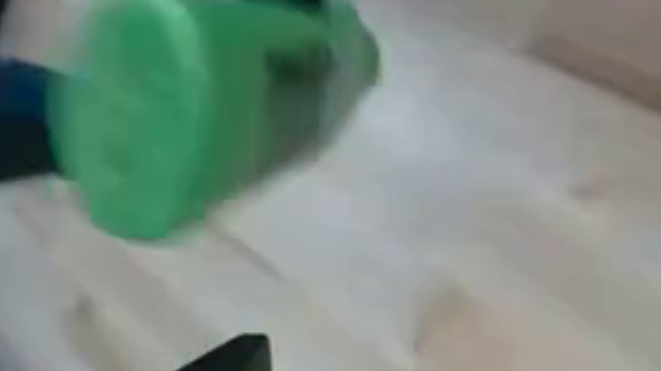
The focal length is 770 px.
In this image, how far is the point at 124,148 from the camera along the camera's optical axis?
122mm

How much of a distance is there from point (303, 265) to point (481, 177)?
10.0 cm

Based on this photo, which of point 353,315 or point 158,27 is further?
point 353,315

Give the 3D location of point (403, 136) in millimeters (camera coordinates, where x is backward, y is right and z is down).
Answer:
(-321, 31, -20)

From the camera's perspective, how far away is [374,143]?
33.1 centimetres

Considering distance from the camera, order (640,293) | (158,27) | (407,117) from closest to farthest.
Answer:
1. (158,27)
2. (640,293)
3. (407,117)

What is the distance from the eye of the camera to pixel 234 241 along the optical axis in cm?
38.7

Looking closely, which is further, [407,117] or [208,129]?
[407,117]

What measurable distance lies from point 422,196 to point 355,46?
149 millimetres

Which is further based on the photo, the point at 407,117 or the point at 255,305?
the point at 255,305

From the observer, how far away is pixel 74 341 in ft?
1.563

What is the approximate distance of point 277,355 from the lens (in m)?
0.357

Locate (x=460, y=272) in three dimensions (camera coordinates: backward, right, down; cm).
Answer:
(-29.4, 5.0, 3.3)

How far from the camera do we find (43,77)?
0.189 meters

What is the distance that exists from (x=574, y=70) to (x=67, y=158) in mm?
196

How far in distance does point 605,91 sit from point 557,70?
2.1cm

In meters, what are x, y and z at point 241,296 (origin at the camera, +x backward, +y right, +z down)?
(-0.378, -0.042, 0.054)

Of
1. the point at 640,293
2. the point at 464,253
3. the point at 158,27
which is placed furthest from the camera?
the point at 464,253

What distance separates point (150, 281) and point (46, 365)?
4.72 inches

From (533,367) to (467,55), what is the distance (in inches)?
4.82

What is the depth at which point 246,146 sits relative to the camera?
0.403 ft

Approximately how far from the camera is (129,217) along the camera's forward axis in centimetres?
12.4

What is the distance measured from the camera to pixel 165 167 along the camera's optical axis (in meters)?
0.120
